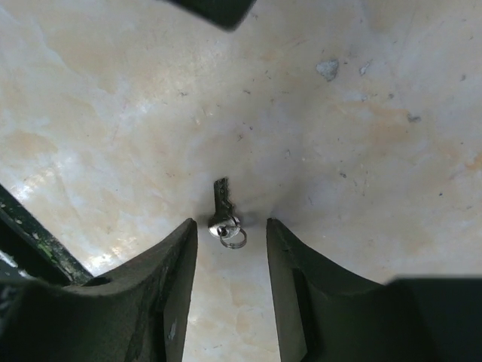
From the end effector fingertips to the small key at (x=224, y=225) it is 6 mm.
